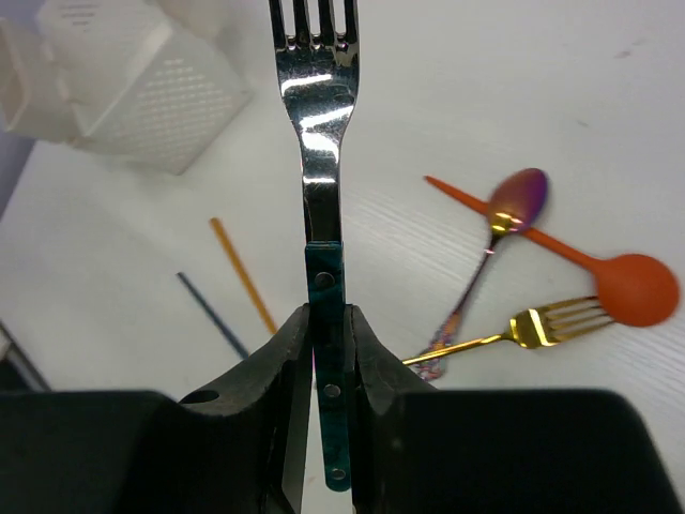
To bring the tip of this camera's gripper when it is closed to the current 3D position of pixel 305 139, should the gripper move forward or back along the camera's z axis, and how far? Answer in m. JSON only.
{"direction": "back", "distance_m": 0.023}

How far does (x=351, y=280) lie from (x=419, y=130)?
0.127m

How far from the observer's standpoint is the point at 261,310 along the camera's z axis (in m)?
0.362

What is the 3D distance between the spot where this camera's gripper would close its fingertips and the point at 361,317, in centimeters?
2.5

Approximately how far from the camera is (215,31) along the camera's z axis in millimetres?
378

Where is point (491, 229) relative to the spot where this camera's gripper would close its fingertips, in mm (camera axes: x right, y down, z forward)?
(102, -39, 127)

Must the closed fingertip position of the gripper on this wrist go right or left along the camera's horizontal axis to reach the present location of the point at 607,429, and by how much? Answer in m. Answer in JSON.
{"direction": "right", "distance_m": 0.025}

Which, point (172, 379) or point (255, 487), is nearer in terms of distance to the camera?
point (255, 487)

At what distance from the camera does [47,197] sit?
54.8 cm

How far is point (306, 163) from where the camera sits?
0.128 meters

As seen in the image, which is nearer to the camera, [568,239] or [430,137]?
[568,239]

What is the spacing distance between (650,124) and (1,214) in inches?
31.07

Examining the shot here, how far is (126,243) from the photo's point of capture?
0.460 m

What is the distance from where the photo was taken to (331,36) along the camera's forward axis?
4.64 inches

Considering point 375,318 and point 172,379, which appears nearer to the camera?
point 375,318

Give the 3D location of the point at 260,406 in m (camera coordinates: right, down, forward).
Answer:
(-0.013, 0.022, 0.064)

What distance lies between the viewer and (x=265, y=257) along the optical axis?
37.1cm

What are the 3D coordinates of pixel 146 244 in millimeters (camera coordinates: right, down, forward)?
(-210, -16, 445)

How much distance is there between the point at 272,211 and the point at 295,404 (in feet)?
0.987

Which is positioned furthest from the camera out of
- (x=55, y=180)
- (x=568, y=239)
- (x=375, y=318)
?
(x=55, y=180)

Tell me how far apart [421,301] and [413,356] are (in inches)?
1.53

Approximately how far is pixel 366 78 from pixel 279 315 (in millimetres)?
212

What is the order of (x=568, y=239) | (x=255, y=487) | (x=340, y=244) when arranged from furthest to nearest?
(x=568, y=239) > (x=340, y=244) > (x=255, y=487)

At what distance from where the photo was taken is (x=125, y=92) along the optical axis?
1.112 ft

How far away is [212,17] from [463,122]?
23.9 centimetres

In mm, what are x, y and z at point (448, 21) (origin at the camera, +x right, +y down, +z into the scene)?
(82, -187, 330)

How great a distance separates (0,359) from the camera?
0.515 metres
